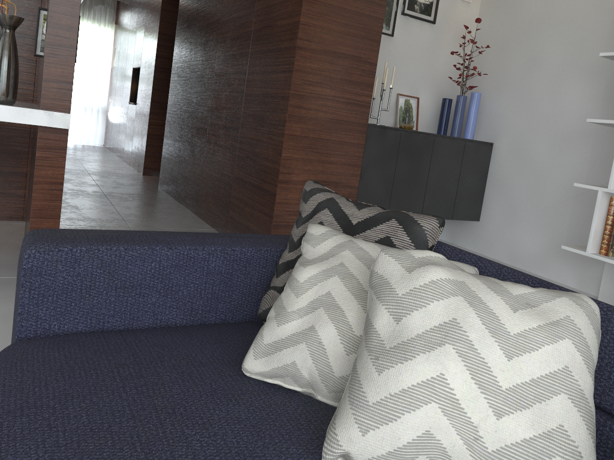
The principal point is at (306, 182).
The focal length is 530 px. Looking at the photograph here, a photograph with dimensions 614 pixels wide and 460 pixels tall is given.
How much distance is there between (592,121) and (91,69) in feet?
26.7

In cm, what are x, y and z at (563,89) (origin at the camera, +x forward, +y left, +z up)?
(339, -165, 60)

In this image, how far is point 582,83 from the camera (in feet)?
10.8

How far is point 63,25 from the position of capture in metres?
2.05

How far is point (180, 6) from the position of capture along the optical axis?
207 inches

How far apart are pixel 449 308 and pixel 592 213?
273cm

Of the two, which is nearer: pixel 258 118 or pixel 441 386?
pixel 441 386

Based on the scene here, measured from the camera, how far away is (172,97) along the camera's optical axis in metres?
5.27

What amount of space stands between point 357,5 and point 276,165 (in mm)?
1039

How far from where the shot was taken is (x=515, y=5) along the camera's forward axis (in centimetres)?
378

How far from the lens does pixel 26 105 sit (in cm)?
226

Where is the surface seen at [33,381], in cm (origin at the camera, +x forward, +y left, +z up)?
(97, 50, -36)

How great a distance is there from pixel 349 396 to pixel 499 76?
3.48 m

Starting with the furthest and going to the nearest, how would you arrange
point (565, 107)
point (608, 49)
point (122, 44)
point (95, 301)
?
point (122, 44) → point (565, 107) → point (608, 49) → point (95, 301)

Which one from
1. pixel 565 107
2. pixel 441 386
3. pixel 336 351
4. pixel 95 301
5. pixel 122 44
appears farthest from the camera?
pixel 122 44

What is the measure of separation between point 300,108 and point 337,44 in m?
0.43

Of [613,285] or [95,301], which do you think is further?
[613,285]

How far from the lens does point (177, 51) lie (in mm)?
5221

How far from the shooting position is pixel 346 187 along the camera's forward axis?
10.7ft

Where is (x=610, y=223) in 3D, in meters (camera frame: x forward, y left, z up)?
(2.82, -1.61, -0.22)

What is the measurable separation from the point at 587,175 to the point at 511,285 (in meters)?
2.66

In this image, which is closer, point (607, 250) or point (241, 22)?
point (607, 250)

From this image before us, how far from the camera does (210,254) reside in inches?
53.6
